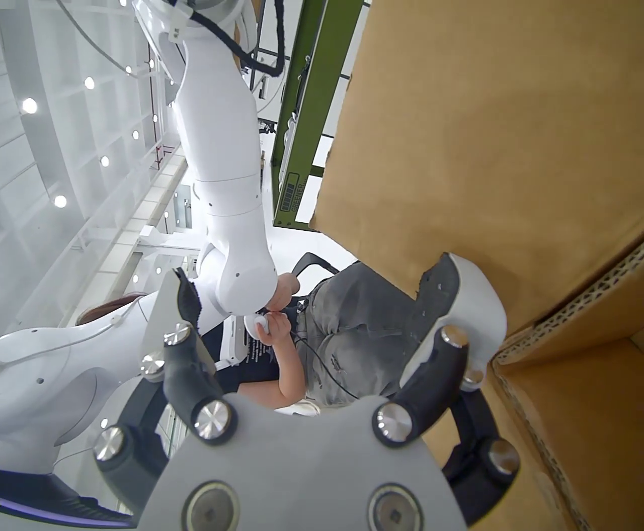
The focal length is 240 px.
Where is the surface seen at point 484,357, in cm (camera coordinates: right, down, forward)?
(5.7, 3.3, 7.5)

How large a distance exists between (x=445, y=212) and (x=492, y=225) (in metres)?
0.02

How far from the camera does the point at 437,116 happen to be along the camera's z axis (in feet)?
0.38

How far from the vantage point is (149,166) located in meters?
5.96

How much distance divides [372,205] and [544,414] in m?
0.14

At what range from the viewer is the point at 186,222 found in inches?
233.56

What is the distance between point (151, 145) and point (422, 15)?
785.4 cm

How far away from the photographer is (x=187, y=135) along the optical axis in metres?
0.26

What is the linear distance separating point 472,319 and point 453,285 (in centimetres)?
1.3

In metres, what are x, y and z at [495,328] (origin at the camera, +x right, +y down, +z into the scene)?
(0.059, 0.023, 0.074)

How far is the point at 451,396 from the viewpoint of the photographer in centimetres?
6.2

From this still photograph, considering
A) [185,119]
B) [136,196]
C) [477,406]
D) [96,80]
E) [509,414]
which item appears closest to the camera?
[477,406]

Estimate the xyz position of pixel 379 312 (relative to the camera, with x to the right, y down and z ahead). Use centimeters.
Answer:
(16.9, 14.2, 60.9)

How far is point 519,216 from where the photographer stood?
9.3 centimetres

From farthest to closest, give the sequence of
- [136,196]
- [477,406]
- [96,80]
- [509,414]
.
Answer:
[136,196], [96,80], [509,414], [477,406]

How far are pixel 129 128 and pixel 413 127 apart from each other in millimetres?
7359

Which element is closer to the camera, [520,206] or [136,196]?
[520,206]

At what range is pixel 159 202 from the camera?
5.68m

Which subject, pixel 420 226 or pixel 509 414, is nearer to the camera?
pixel 509 414

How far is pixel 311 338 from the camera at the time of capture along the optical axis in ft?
2.43

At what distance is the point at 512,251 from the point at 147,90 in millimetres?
7860

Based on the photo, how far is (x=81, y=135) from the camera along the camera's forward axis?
4.19m

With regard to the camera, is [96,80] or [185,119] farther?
[96,80]
